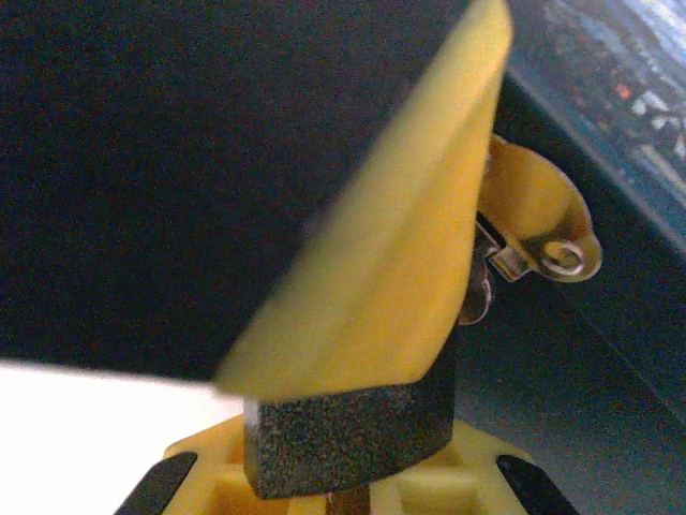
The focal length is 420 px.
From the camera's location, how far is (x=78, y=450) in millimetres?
114

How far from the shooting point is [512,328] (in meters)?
0.096

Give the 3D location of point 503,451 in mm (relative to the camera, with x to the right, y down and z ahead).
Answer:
(25, 30, 65)

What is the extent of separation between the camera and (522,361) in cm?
9.9

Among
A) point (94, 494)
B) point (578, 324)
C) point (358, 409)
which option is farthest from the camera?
point (94, 494)

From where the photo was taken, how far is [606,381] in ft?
0.309

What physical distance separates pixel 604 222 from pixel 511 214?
16mm

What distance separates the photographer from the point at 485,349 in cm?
10.0

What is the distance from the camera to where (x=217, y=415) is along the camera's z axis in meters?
0.123

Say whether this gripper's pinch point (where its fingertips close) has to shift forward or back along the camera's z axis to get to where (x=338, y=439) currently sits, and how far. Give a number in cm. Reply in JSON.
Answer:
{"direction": "back", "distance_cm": 4.4}

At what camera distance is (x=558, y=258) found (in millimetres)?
72

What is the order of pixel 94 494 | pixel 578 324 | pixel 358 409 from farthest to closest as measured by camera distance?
pixel 94 494
pixel 578 324
pixel 358 409

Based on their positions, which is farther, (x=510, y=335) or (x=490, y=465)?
(x=510, y=335)

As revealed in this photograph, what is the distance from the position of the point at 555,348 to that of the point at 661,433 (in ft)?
0.102

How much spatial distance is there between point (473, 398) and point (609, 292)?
44mm

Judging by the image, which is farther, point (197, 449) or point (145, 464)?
point (145, 464)

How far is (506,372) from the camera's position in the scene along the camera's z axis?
0.101 m

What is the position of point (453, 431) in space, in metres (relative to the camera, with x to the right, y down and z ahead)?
(0.019, 0.029, 0.070)

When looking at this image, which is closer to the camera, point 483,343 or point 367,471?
point 367,471

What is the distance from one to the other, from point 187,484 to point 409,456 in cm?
3.2

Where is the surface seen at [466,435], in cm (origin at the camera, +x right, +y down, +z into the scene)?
(2.1, 3.0, 7.0)

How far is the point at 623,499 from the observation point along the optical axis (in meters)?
0.103

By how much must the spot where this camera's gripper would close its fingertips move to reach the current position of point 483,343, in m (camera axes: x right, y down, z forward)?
(0.033, -0.013, 0.006)

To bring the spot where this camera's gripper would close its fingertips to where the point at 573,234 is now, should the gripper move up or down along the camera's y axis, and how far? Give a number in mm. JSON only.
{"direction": "up", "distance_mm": 37}

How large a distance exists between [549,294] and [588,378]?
23 mm

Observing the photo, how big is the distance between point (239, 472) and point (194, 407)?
0.070m

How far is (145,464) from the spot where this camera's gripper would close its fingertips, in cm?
6.4
